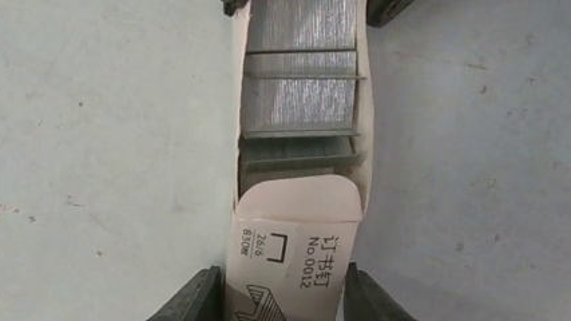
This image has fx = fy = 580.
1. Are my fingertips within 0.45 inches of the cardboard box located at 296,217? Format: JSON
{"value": false}
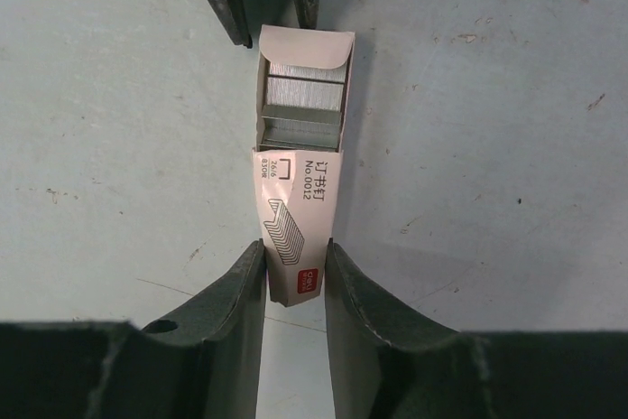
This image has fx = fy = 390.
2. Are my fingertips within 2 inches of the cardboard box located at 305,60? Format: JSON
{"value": false}
